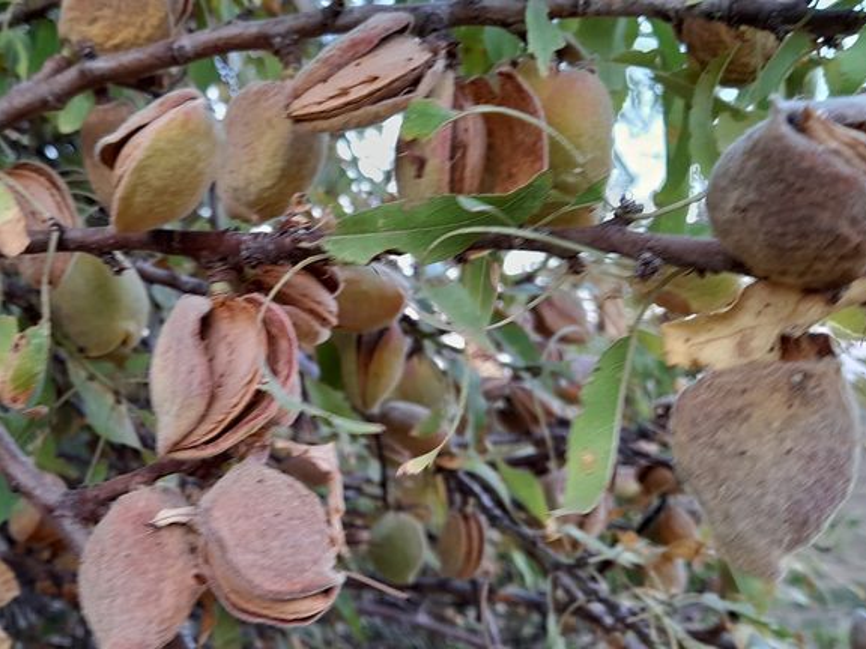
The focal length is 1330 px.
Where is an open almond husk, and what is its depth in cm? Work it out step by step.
Position in the image: (769, 454)
Endpoints: (741, 571), (793, 346)
Span in pixels = sqrt((793 - 741)^2 + (571 - 346)^2) = 231 px
Actual span: about 4.0 cm
Distance = focal length * actual span / span in pixels = 1330 * 4.0 / 231 = 23.0 cm
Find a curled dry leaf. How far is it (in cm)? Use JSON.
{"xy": [775, 317], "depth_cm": 22.8}
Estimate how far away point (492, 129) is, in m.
0.298
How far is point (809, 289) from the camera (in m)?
0.223
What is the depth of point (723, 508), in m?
0.239
